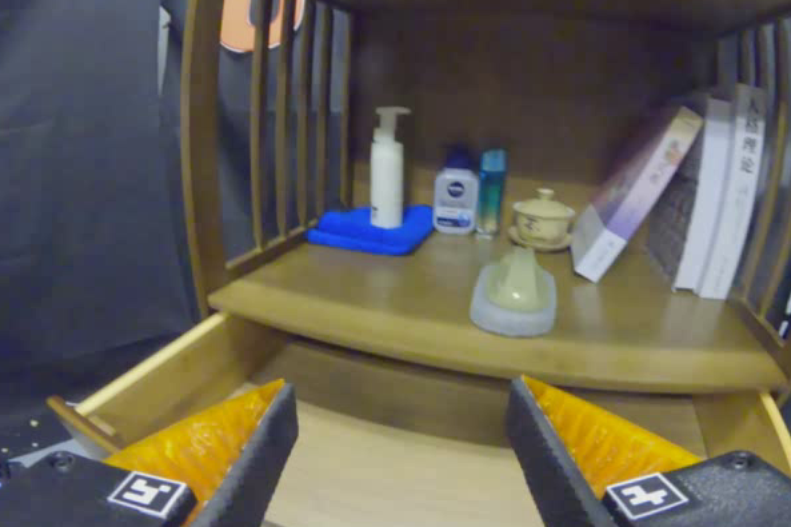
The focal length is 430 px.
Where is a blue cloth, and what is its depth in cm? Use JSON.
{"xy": [343, 230], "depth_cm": 55.1}
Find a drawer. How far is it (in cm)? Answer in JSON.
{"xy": [402, 516], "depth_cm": 25.3}
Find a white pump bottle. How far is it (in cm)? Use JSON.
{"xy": [384, 147], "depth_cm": 57.4}
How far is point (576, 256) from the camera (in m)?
0.476
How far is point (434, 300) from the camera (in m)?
0.407
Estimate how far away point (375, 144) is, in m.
0.580
